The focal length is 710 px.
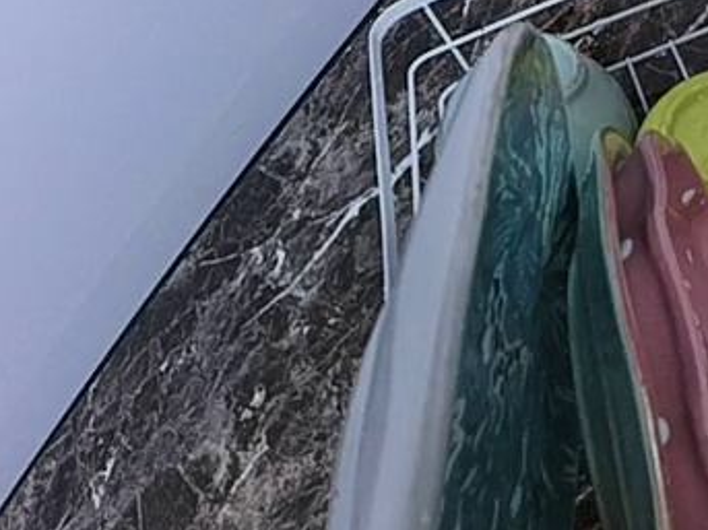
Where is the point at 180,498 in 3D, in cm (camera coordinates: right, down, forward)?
(-12.1, 16.5, 47.3)

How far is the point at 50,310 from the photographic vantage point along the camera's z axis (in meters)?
0.571

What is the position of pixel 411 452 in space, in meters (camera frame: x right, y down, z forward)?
(0.006, 0.018, 0.068)

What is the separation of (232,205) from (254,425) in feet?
0.667

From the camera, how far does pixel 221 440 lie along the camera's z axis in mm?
476

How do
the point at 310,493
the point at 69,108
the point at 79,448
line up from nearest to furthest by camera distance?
the point at 310,493 < the point at 69,108 < the point at 79,448

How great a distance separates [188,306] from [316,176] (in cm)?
14.7

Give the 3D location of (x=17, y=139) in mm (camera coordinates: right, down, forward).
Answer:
(-258, -94, 495)

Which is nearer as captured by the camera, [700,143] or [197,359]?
[700,143]

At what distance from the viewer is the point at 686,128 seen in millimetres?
301

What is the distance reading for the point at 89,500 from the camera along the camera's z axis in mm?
524

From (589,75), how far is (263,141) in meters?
0.353

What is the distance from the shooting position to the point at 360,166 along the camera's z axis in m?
0.521

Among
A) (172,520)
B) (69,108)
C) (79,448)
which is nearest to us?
(172,520)

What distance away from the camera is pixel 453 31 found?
530 millimetres

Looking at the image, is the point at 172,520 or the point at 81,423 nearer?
the point at 172,520

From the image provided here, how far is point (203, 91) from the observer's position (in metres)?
0.572

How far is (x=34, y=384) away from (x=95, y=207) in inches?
6.96

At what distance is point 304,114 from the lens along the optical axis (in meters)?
0.587

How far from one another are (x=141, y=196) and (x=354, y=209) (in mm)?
197

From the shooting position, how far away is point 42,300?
563mm

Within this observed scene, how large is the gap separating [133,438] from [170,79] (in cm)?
29.0
